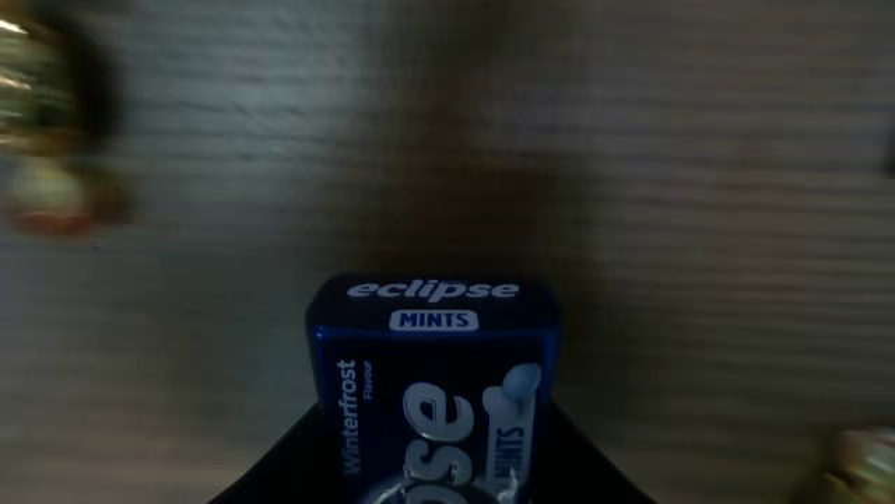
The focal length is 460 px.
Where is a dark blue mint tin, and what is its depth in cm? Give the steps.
Position in the image: (434, 347)
Edge pixels: (318, 389), (548, 389)
Size in the image = 548 - 318 = 230 px
True size ≈ 3.4 cm
Distance = focal length × true size / size in the image = 460 × 3.4 / 230 = 6.8 cm
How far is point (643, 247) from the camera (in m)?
0.102
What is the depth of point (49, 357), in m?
0.108
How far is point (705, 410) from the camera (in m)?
0.115
